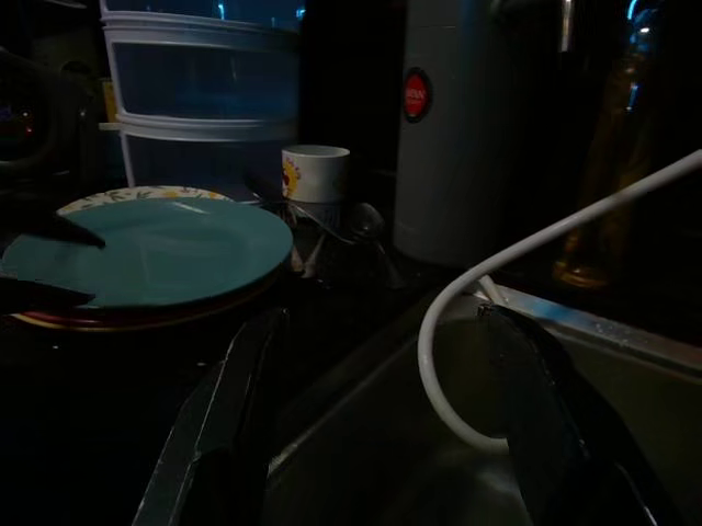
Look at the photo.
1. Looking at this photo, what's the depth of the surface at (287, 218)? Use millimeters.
533 millimeters
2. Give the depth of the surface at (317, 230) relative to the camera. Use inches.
20.0 inches
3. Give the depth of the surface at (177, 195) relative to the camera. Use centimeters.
45.5 centimeters
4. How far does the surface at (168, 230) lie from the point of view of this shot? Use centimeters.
40.7 centimeters
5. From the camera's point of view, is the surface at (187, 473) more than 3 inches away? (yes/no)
No
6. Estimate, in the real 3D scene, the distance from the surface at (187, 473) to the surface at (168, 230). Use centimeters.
37.9 centimeters
